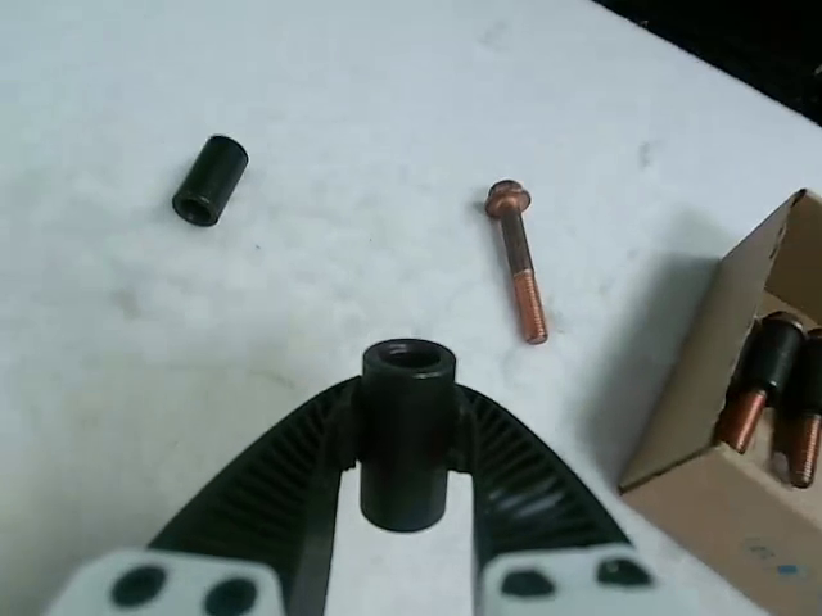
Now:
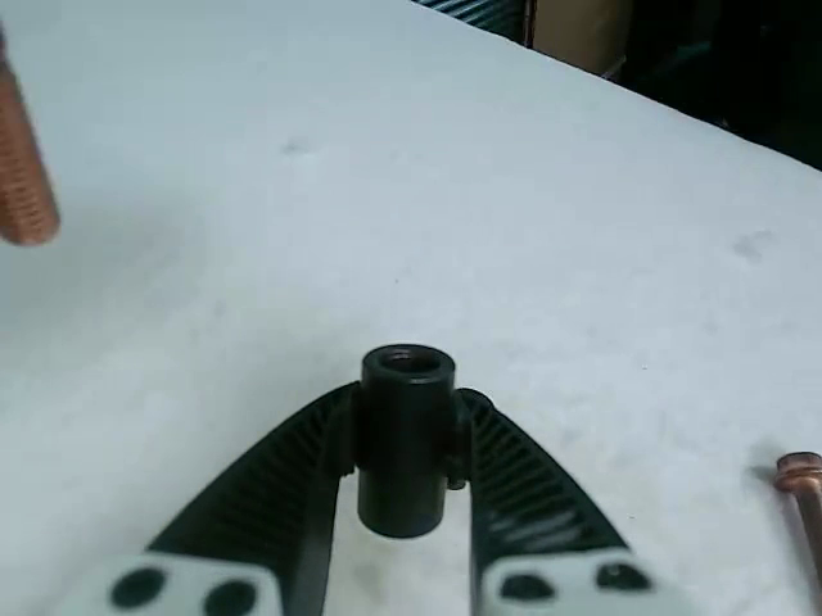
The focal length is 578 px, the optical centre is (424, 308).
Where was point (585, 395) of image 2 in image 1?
[335, 156]
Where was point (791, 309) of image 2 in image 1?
[513, 95]
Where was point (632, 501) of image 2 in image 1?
[373, 231]
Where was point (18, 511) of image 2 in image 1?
out of view
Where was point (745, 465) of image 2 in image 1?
[465, 204]
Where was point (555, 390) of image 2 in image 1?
[308, 152]
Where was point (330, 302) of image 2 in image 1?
[67, 71]
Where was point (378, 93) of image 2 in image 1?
out of view
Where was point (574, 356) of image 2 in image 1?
[327, 125]
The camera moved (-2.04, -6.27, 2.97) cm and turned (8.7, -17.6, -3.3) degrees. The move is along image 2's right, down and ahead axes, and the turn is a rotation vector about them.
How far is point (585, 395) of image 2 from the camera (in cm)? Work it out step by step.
Same point in image 1: (335, 156)
Lens distortion: small
With the camera's turn undone = (335, 156) rotated by (-8.7, 17.6, 3.3) degrees = (520, 248)
Disparity in y = 248 - 395 = -147 px
Pixels from centre = 248 - 308 = -60 px
Depth = (focal length * move down - pixels from centre * move ahead) / disparity = (578 * (-6.27) - (-60) * 2.97) / (-147) = (-3624.06 - (-178.2)) / (-147) = -3445.86 / (-147) = 23.4 cm
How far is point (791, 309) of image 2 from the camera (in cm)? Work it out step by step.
Same point in image 1: (513, 95)
Lens distortion: small
With the camera's turn undone = (513, 95) rotated by (-8.7, 17.6, 3.3) degrees = (713, 185)
Disparity in y = 185 - 309 = -124 px
Pixels from centre = 185 - 308 = -123 px
Depth = (focal length * move down - pixels from centre * move ahead) / disparity = (578 * (-6.27) - (-123) * 2.97) / (-124) = (-3624.06 - (-365.31)) / (-124) = -3258.75 / (-124) = 26.3 cm
